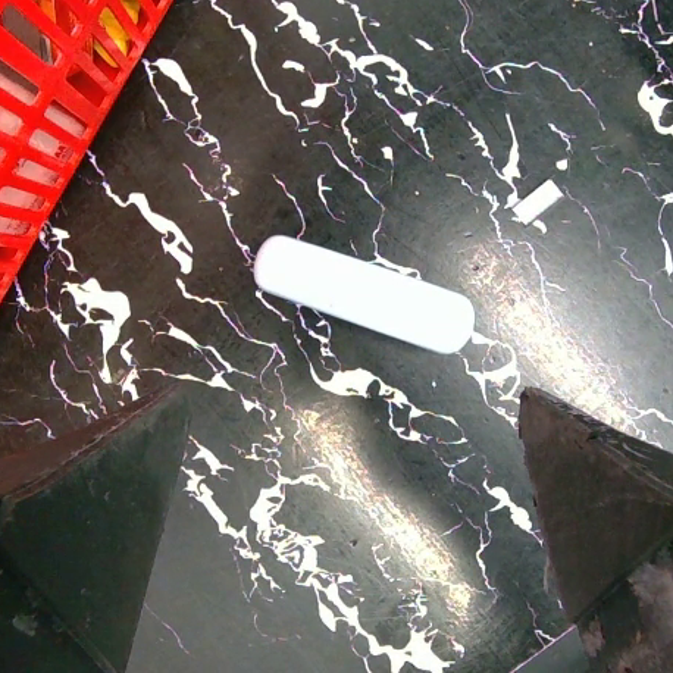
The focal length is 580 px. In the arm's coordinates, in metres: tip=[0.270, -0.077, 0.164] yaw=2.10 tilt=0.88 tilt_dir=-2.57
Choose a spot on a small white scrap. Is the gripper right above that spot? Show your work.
Small white scrap: pixel (526, 210)
Going straight down, the gripper lands at: (369, 366)
Offset right in the picture: about 0.082 m
Offset up in the picture: about 0.083 m
Picture right, in the arm's axes = (cos(yaw), sin(yaw)) = (cos(2.10), sin(2.10)) = (-0.505, 0.863)
Picture up, in the arm's axes = (-sin(yaw), cos(yaw)) = (-0.863, -0.505)
Move = offset right * picture right + offset up * picture up = 0.082 * (-0.505, 0.863) + 0.083 * (-0.863, -0.505) = (-0.113, 0.029) m
Target = tip + move = (0.270, -0.077) + (-0.113, 0.029) = (0.157, -0.048) m
Distance to move = sqrt((-0.113)^2 + 0.029^2) = 0.117 m
Lined up (within 0.02 m)? 0.117 >= 0.02, so no
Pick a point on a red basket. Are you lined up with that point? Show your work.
Red basket: pixel (13, 62)
Going straight down, the gripper lands at: (369, 366)
Offset right in the picture: about -0.130 m
Offset up in the picture: about 0.118 m
Picture right, in the arm's axes = (cos(yaw), sin(yaw)) = (cos(2.10), sin(2.10)) = (-0.505, 0.863)
Picture up, in the arm's axes = (-sin(yaw), cos(yaw)) = (-0.863, -0.505)
Move = offset right * picture right + offset up * picture up = -0.130 * (-0.505, 0.863) + 0.118 * (-0.863, -0.505) = (-0.036, -0.172) m
Target = tip + move = (0.270, -0.077) + (-0.036, -0.172) = (0.234, -0.249) m
Distance to move = sqrt((-0.036)^2 + (-0.172)^2) = 0.176 m
Lined up (within 0.02 m)? 0.176 >= 0.02, so no
